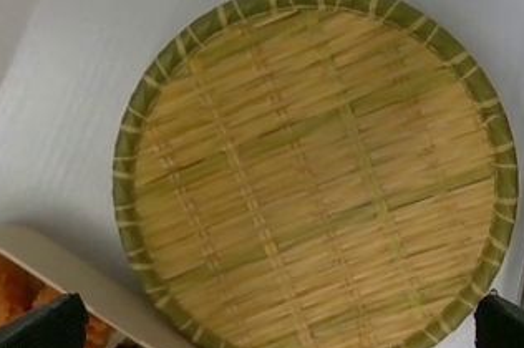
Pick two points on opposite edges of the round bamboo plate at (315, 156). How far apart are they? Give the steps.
Actual size ~ 17.6 cm
Opposite edges: (115, 183), (516, 183)
Apparent size = 516 - 115 = 401 px
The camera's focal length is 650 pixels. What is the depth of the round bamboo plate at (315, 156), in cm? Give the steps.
Depth = focal length * actual size / apparent size = 650 * 17.6 / 401 = 28.5 cm
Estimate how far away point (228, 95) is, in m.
0.289
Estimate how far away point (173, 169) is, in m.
0.296
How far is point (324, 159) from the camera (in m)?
0.296
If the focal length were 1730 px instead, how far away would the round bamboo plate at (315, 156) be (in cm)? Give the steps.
Depth = focal length * actual size / apparent size = 1730 * 17.6 / 401 = 75.9 cm
